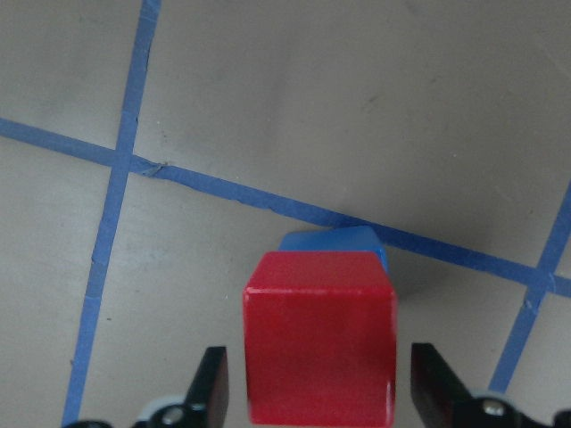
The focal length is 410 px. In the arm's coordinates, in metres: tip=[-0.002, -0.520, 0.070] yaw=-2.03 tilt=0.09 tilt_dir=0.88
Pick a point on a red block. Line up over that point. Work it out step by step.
Red block: at (320, 333)
Going straight down, the gripper lands at: (317, 363)
Offset right in the picture: about 0.001 m
Offset up in the picture: about 0.022 m
Picture right, in the arm's axes = (cos(yaw), sin(yaw)) = (cos(-2.03), sin(-2.03)) = (-0.443, -0.896)
Picture up, in the arm's axes = (-sin(yaw), cos(yaw)) = (0.896, -0.443)
Move = offset right * picture right + offset up * picture up = 0.001 * (-0.443, -0.896) + 0.022 * (0.896, -0.443) = (0.019, -0.011) m
Goal = tip + move = (-0.002, -0.520) + (0.019, -0.011) = (0.017, -0.531) m
Length of the move = sqrt(0.019^2 + (-0.011)^2) = 0.022 m
Lined up to begin with (within 0.02 m)? 0.022 >= 0.02, so no
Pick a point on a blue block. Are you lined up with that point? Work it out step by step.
Blue block: at (335, 242)
Going straight down, the gripper lands at: (317, 363)
Offset right in the picture: about 0.009 m
Offset up in the picture: about 0.041 m
Picture right, in the arm's axes = (cos(yaw), sin(yaw)) = (cos(-2.03), sin(-2.03)) = (-0.443, -0.896)
Picture up, in the arm's axes = (-sin(yaw), cos(yaw)) = (0.896, -0.443)
Move = offset right * picture right + offset up * picture up = 0.009 * (-0.443, -0.896) + 0.041 * (0.896, -0.443) = (0.033, -0.026) m
Goal = tip + move = (-0.002, -0.520) + (0.033, -0.026) = (0.031, -0.546) m
Length of the move = sqrt(0.033^2 + (-0.026)^2) = 0.042 m
Lined up (within 0.02 m)? 0.042 >= 0.02, so no
